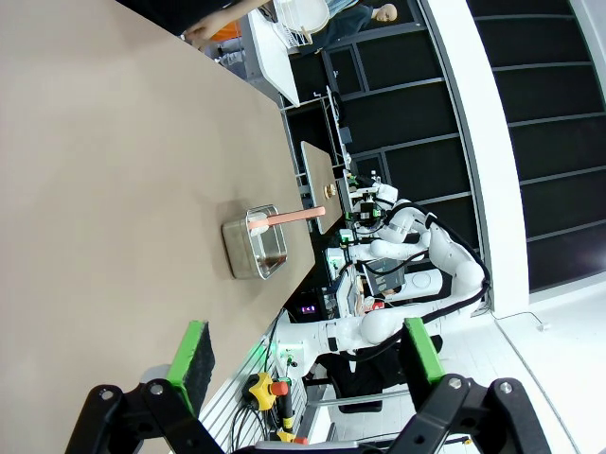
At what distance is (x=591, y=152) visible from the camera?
10.551 ft

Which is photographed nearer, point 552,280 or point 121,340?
point 121,340

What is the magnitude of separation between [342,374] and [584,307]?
139.37 inches

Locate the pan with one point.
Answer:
(254, 242)

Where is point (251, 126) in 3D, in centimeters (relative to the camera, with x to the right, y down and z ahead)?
(-13.0, -27.1, 84.5)

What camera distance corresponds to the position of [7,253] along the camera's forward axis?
20.2 centimetres

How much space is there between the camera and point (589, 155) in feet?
10.612

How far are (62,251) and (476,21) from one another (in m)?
4.609

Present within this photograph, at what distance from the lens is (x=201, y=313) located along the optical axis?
472 mm

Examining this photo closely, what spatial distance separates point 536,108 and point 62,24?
4545 mm

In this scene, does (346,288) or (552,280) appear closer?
(346,288)

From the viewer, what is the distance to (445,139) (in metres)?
3.740

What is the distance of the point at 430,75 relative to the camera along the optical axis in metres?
3.611

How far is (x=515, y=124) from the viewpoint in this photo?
3.415 meters

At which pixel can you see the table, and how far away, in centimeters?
[104, 189], 33.1 centimeters

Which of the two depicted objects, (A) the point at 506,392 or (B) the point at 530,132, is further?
(B) the point at 530,132

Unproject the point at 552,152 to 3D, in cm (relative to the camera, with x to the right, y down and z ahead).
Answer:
(308.6, -98.3, 337.2)

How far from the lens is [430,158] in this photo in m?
3.833

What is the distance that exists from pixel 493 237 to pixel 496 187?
23.71 inches
